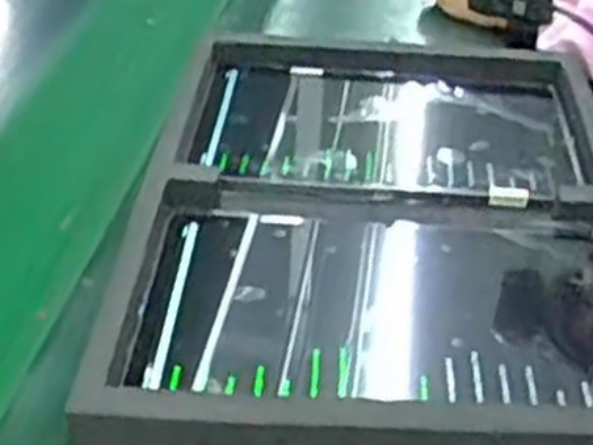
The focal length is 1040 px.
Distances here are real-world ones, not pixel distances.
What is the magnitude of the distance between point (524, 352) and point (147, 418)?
7.37 inches

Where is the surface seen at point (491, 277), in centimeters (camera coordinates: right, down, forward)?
(10.5, 3.0, 55.1)

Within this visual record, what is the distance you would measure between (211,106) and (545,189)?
23.8cm

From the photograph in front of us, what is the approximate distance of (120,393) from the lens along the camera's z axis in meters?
0.467

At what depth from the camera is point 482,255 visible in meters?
0.571

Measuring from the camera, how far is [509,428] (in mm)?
446

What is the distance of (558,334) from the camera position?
515mm

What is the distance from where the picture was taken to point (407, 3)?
939 millimetres

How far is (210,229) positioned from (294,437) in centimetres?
18.8

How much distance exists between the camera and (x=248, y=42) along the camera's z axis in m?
0.778

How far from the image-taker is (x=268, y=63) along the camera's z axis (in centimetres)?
77.5

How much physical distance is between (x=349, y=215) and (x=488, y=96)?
0.606 ft

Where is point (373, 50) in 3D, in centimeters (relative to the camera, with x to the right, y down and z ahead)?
(5.8, -12.6, 78.4)

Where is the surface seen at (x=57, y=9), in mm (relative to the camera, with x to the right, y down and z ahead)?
(-311, -277, 1441)

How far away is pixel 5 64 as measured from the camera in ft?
4.859

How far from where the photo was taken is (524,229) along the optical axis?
1.990 ft
